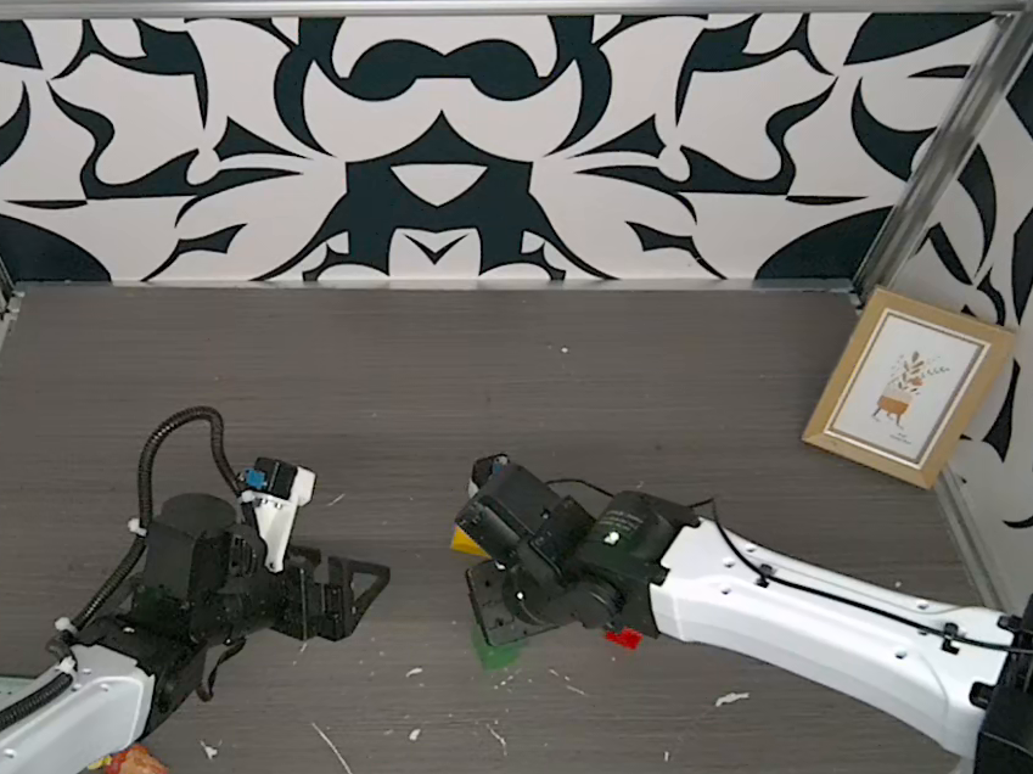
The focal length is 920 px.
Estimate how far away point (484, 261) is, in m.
1.250
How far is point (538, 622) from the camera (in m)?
0.705
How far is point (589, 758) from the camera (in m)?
0.857
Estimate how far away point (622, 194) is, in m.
1.164
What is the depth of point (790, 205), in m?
1.183
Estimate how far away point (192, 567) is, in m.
0.675
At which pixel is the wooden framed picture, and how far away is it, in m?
(909, 388), 1.014 m
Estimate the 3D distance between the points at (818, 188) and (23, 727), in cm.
106.1
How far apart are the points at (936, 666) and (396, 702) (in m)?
0.530
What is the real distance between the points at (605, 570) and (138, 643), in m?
0.330
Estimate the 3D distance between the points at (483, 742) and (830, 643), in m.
0.450
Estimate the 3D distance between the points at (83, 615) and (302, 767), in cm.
28.8
